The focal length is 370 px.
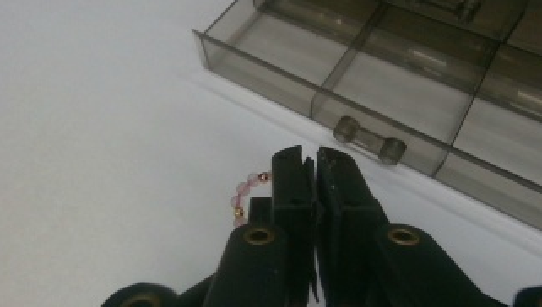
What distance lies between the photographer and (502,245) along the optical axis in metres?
0.17

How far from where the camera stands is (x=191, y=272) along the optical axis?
0.17 metres

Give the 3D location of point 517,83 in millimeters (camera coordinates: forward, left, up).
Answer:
(209, -142, 40)

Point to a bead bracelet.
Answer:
[245, 193]

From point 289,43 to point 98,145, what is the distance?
134mm

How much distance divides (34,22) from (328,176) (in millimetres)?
270

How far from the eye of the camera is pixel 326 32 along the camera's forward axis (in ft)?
0.80

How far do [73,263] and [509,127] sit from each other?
23.7 centimetres

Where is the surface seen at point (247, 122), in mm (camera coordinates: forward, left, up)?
(211, 13, 18)

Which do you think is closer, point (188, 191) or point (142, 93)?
point (188, 191)

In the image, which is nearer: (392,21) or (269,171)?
(269,171)

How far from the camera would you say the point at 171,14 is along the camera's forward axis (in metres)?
0.26

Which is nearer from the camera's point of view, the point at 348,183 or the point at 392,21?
the point at 348,183

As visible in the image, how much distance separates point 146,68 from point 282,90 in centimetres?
9.5

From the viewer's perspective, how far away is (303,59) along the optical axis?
235 mm

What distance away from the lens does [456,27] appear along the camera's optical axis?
0.637 feet

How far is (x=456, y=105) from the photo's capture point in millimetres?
212

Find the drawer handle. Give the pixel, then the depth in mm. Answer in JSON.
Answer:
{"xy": [370, 140], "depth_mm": 184}

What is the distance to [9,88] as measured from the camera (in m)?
0.23
